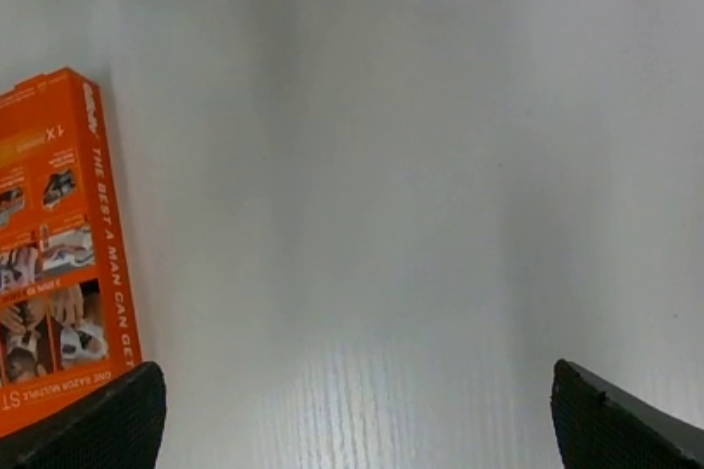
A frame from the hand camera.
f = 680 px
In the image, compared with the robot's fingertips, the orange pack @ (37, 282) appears higher.
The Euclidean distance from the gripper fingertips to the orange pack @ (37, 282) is 24.7 centimeters.
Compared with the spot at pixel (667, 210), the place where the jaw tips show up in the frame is lower.
